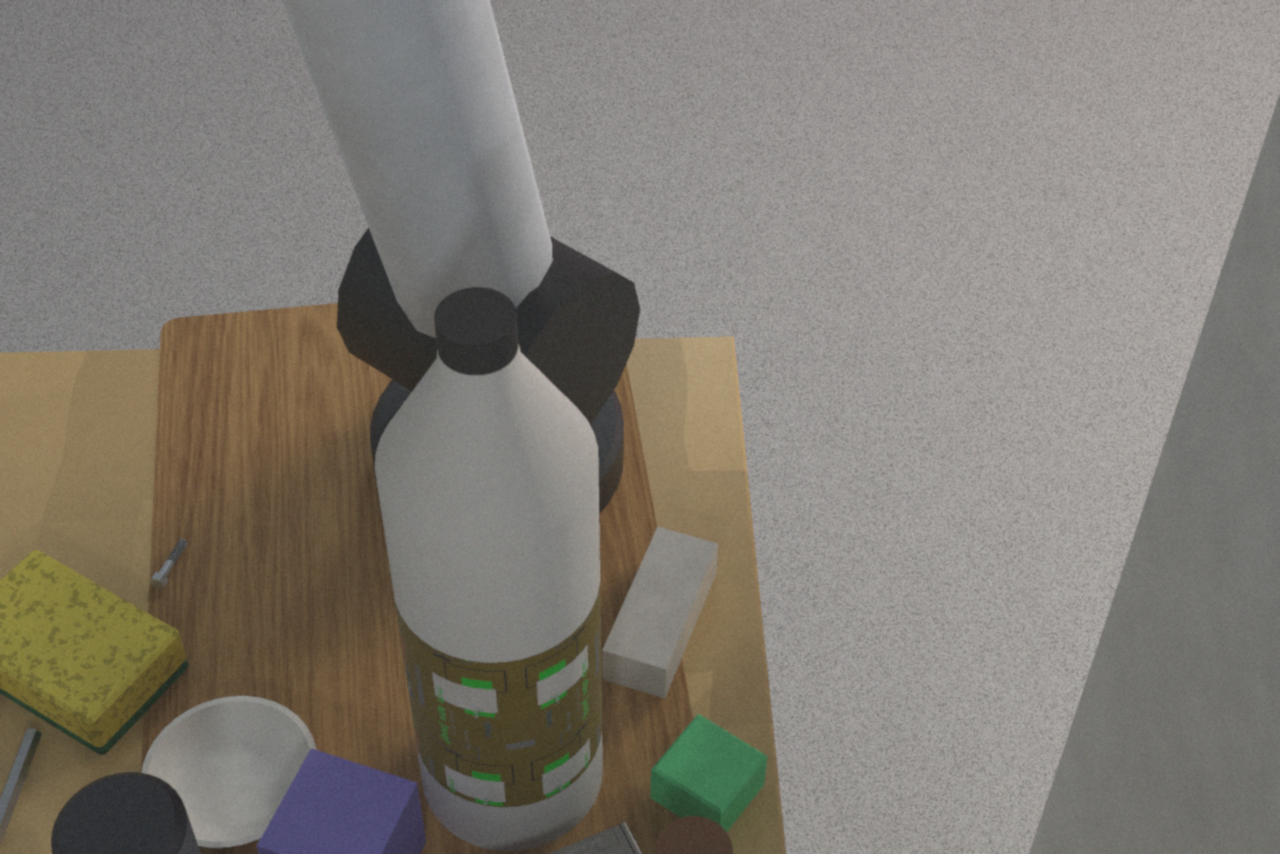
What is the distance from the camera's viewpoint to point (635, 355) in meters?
1.094

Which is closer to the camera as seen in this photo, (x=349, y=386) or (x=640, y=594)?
(x=640, y=594)

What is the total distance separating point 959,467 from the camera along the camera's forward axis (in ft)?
6.500

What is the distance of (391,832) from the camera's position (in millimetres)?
822

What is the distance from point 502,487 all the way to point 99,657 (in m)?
0.316

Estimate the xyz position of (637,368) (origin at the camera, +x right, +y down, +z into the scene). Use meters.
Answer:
(-0.001, -0.034, 1.087)

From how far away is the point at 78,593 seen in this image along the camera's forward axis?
0.936 m

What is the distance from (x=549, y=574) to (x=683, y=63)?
5.910 ft

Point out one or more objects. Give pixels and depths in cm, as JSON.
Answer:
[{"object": "bottle", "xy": [496, 582], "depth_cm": 72.1}]

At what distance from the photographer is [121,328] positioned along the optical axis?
211.1cm

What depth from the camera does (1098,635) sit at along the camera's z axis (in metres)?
1.836

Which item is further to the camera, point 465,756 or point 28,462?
point 28,462

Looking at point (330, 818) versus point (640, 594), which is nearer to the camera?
point (330, 818)

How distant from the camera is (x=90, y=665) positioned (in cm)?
90.7

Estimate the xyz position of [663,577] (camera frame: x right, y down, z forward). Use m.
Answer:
(0.012, 0.077, 0.952)

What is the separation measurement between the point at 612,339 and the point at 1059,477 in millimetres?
1127

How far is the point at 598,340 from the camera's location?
0.936m

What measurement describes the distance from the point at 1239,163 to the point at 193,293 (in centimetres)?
128.9
